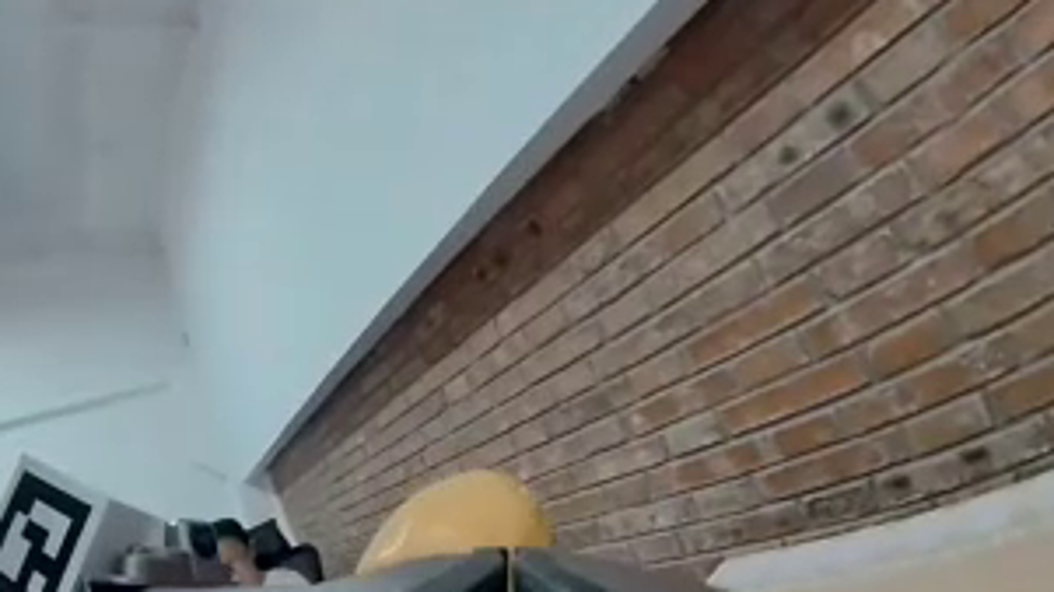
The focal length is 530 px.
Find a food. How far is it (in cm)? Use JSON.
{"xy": [453, 516], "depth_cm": 18.9}
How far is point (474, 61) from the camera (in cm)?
85.2
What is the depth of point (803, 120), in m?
0.632
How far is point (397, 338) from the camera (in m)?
1.458
